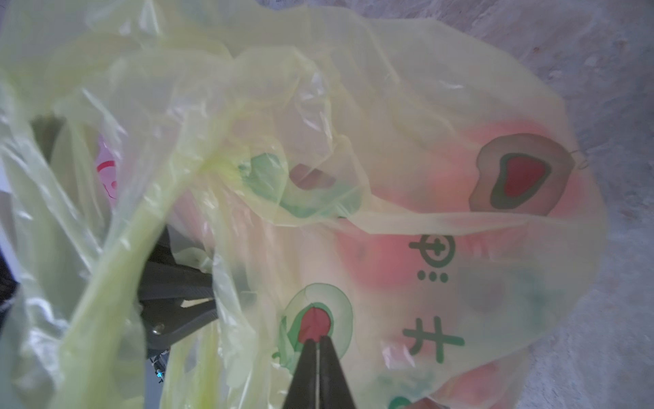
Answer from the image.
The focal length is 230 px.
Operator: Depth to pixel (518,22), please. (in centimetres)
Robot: About 16.7cm.
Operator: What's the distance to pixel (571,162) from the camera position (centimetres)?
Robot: Roughly 14.9cm from the viewpoint.
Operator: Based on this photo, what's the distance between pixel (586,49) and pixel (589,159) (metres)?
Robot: Looks like 0.067m.
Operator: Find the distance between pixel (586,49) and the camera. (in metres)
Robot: That's 0.148m.
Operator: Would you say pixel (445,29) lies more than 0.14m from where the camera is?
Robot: yes
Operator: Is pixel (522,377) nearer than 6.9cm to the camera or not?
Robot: no
